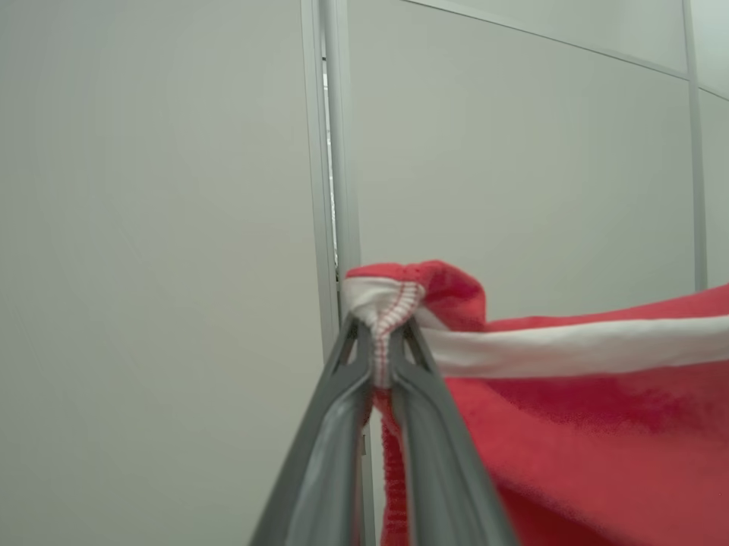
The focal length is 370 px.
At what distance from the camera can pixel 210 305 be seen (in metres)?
0.530

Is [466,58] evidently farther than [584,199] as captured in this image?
No

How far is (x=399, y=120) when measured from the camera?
644mm

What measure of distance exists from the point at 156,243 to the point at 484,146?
584mm

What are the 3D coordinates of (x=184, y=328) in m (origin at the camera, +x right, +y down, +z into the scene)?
(-0.243, 0.076, 0.515)

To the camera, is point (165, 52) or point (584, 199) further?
point (584, 199)

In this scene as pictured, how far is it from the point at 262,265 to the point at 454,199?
0.364 meters

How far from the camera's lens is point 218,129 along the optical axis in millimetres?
540

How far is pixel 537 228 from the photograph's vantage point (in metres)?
0.770

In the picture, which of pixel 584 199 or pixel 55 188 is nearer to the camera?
pixel 55 188

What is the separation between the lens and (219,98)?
54.0 centimetres

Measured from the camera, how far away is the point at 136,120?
1.641 ft

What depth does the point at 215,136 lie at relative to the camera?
1.765 ft

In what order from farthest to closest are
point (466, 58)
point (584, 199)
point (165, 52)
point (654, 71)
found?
point (654, 71) > point (584, 199) > point (466, 58) > point (165, 52)

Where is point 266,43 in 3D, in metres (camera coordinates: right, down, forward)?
(-0.142, -0.339, 0.567)

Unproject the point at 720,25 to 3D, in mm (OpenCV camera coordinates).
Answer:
(968, -682, 923)

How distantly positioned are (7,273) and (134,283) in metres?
0.132

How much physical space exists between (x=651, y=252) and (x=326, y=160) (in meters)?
0.898

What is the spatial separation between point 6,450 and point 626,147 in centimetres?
127.8

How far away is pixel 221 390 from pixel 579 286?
30.27 inches

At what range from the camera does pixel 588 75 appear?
832 millimetres

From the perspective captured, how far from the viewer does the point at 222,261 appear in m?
0.538

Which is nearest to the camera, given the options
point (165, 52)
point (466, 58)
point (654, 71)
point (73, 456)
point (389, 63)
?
point (73, 456)
